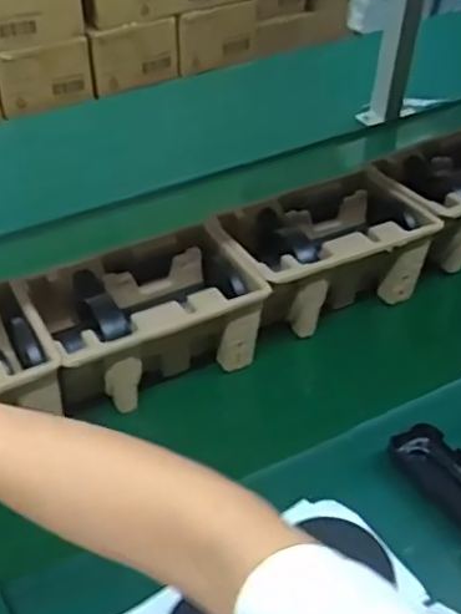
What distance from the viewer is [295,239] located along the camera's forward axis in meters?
0.787

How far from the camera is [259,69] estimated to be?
4.162 feet

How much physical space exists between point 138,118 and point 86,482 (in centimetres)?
104.6

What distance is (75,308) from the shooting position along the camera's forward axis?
2.265 feet

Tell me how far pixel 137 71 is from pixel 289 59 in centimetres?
88.7

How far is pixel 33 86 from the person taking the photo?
6.159 ft

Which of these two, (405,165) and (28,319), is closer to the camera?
(28,319)

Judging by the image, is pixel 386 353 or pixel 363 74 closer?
pixel 386 353

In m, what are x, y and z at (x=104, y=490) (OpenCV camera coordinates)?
(-0.061, 0.089, 0.333)

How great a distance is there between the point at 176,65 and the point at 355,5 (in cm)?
51.4

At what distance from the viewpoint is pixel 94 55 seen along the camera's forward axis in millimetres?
1949

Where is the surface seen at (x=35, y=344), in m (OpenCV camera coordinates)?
(-0.190, 0.037, 0.674)

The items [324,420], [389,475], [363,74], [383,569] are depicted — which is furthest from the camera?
[363,74]

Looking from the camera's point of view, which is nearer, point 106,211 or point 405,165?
point 405,165

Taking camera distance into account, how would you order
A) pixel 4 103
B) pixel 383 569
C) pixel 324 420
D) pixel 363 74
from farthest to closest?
1. pixel 4 103
2. pixel 363 74
3. pixel 324 420
4. pixel 383 569

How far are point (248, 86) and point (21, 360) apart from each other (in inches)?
30.96

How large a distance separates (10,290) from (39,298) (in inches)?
1.12

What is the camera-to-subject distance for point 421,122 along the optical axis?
1.384 metres

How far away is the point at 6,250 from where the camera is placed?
1354 millimetres

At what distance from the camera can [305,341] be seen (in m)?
0.820

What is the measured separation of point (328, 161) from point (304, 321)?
1.863 feet

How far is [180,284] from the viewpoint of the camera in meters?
0.751

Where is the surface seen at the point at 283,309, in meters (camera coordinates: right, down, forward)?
(0.056, 0.004, 0.773)
